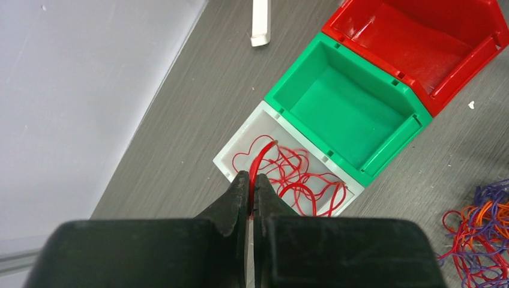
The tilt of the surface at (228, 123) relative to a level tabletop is 0 deg.
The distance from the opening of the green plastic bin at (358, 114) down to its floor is 3.0 inches.
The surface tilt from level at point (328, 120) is 2 deg.
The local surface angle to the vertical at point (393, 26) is 89 deg.
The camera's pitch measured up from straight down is 27 deg.
